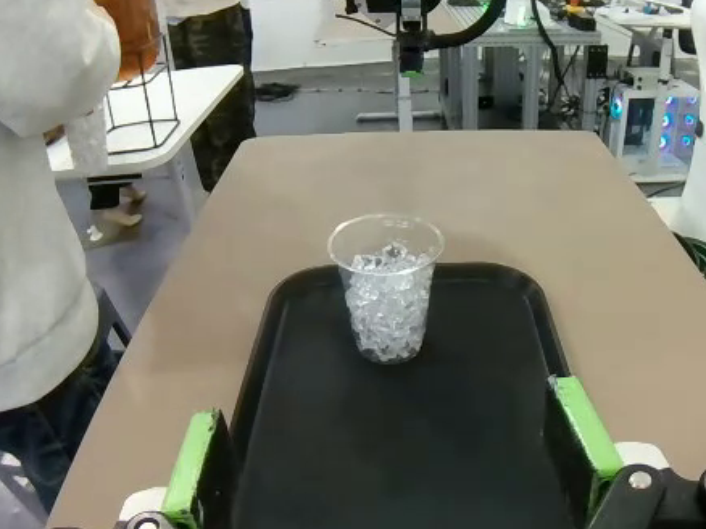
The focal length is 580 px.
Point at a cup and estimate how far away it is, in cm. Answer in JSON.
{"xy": [400, 250], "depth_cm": 48.5}
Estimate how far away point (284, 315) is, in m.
0.545
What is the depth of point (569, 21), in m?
2.366
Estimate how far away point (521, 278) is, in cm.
56.8
